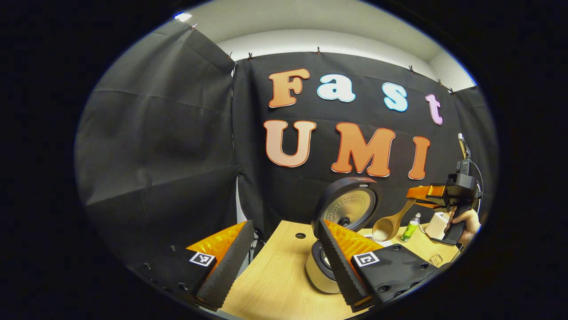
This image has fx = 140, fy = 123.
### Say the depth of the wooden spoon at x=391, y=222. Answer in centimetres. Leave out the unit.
26.5

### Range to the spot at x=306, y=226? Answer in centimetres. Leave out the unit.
79.4

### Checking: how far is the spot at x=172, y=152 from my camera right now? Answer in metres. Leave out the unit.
0.484

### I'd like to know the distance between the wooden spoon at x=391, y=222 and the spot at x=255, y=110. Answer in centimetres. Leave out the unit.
102.4

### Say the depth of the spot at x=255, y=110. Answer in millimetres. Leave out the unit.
934

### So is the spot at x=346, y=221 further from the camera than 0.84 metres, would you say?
No

